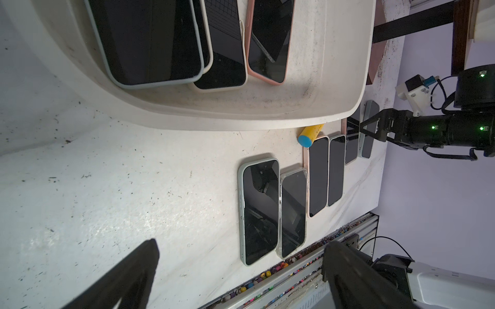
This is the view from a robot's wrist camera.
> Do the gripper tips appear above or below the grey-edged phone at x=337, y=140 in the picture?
The gripper tips appear below the grey-edged phone at x=337, y=140 in the picture.
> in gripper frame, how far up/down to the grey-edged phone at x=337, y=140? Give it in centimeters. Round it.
You'd move 7 cm down.
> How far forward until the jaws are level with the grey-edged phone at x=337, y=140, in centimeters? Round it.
Approx. 29 cm.
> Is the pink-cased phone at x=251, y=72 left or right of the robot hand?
Right, judging by the image.
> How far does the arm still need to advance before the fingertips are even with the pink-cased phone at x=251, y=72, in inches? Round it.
Estimated 7 in.
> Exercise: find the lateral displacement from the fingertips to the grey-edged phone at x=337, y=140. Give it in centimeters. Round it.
Probably 21 cm right.
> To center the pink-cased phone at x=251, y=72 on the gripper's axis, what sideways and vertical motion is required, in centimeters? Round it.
Shift 1 cm right and 7 cm up.
